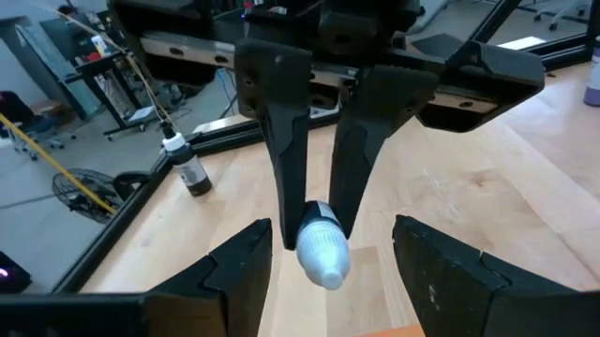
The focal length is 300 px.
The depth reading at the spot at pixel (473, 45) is 12.8 centimetres.
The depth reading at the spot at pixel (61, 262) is 193.5 centimetres.
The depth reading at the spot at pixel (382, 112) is 12.9 centimetres.
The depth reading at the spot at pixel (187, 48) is 12.7 centimetres.
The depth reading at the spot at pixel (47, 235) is 229.2 centimetres.
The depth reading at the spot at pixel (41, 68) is 462.5 centimetres.
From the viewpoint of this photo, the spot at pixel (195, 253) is 35.0 centimetres away.
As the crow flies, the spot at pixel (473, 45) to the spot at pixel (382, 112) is 4.8 centimetres.
